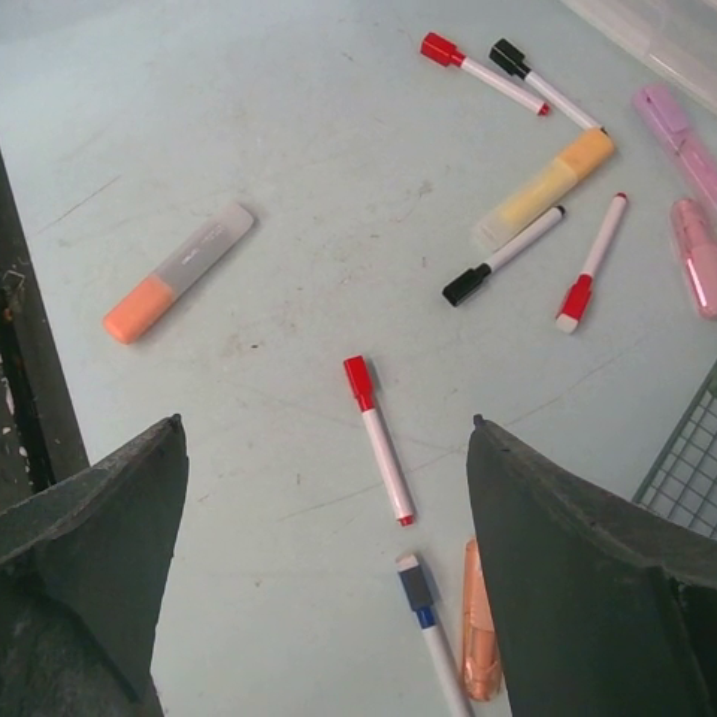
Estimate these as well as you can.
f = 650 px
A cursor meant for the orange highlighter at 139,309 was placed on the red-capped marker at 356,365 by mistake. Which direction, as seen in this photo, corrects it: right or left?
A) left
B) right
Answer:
A)
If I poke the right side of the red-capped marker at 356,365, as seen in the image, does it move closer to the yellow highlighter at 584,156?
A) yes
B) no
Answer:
B)
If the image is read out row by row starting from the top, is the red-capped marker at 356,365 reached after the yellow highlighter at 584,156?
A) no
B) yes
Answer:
B)
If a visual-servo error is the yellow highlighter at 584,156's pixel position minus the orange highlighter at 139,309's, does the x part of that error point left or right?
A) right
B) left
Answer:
A)
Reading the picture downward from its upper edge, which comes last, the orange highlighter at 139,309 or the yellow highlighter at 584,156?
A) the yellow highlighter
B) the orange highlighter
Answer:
B)
